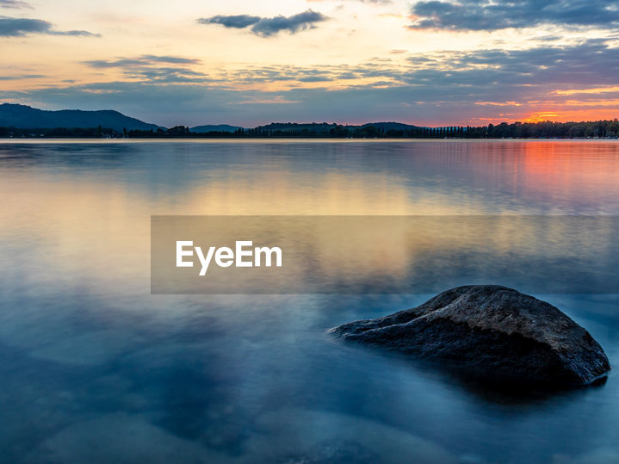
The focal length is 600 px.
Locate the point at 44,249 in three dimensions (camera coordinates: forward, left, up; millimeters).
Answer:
(13664, 6014, -401)

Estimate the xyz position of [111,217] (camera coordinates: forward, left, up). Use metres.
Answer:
(18.71, 6.14, 0.44)

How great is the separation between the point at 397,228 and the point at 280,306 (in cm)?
798

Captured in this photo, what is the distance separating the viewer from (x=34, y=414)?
5787 millimetres

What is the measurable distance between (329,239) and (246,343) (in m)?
7.57

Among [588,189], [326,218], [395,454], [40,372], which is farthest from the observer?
[588,189]

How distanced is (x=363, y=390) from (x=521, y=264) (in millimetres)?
7206

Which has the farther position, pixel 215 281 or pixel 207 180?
pixel 207 180

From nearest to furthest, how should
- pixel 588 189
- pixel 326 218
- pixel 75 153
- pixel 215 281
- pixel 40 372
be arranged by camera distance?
pixel 40 372
pixel 215 281
pixel 326 218
pixel 588 189
pixel 75 153

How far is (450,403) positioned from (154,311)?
4962 millimetres

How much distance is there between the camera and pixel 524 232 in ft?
53.2

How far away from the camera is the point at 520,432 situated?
17.7ft

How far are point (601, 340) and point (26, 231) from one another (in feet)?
46.1

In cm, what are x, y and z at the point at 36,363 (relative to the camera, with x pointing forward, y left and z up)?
(708, 323, -157)

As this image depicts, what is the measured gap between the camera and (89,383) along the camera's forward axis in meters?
6.53

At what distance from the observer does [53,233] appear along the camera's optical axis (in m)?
15.6

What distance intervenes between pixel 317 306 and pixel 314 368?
2561 mm

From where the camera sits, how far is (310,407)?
5.94 meters

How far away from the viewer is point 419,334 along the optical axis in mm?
7523

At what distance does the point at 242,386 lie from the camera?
6426 millimetres

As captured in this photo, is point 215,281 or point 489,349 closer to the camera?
point 489,349

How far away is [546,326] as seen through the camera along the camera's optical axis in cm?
688

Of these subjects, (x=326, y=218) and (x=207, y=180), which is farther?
(x=207, y=180)
